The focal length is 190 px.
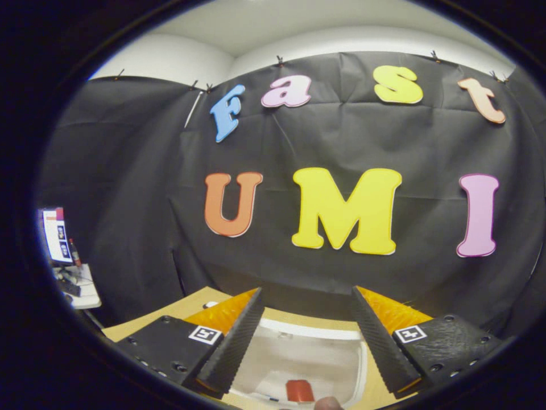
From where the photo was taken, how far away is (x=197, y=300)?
2.235 feet

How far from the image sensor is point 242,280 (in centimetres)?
72.2

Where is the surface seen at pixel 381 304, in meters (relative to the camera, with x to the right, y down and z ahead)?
(0.072, 0.080, 0.091)

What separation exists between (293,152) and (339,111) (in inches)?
9.59

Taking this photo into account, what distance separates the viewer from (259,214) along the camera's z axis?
67.7 cm

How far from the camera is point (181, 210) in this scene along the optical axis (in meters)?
0.897

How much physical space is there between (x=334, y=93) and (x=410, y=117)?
0.302 metres

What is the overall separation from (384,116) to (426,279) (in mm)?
622

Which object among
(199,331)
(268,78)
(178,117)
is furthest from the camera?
(178,117)

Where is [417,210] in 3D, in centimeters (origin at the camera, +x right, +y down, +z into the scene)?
(40.6, 1.6, 39.3)

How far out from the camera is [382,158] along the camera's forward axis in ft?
1.495

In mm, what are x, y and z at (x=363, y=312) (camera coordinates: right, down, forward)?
(59, 85, 92)

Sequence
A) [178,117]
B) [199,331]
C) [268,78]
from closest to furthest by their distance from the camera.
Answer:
[199,331] → [268,78] → [178,117]

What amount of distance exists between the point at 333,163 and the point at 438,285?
0.580 meters

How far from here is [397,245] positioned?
0.421 meters

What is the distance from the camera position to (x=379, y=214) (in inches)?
17.98

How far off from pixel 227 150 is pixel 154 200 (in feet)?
1.718

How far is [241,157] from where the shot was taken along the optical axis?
28.91 inches

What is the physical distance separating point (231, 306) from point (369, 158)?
1.792 feet

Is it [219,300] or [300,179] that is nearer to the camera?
[300,179]

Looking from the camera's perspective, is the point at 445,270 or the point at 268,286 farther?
the point at 268,286

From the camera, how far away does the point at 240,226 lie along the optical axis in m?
0.717

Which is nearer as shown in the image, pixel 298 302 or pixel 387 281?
pixel 387 281
